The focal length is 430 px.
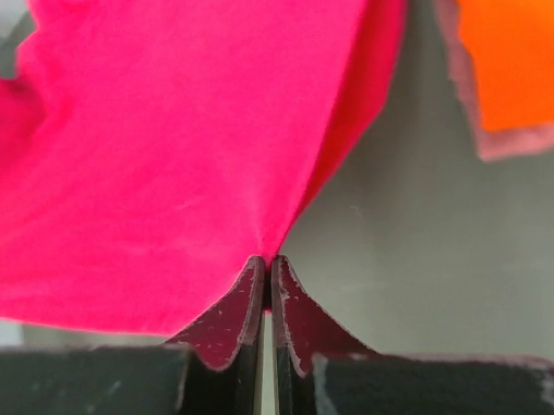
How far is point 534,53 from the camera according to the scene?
197mm

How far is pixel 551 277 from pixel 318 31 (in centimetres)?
23.4

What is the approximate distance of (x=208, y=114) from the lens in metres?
0.39

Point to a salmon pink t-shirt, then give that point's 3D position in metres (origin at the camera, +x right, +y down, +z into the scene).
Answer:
(542, 136), at (0.147, -0.039, 0.233)

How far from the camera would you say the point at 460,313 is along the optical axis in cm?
28.6

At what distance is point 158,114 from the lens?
1.417 ft

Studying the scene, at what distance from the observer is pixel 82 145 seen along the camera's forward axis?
49.8 cm

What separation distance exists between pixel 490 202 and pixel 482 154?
0.03 meters

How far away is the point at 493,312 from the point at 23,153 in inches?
22.11

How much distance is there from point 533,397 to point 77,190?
0.50m

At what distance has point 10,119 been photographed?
557 mm

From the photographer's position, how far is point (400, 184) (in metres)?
0.31

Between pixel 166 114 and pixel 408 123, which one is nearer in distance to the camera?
pixel 408 123

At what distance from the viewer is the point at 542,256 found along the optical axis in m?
0.25

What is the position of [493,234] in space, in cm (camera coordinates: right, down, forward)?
(13.8, 1.7, 27.0)

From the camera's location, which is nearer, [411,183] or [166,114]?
[411,183]

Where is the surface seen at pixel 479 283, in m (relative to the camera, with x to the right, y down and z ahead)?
(0.132, 0.050, 0.277)

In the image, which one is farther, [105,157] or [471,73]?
[105,157]
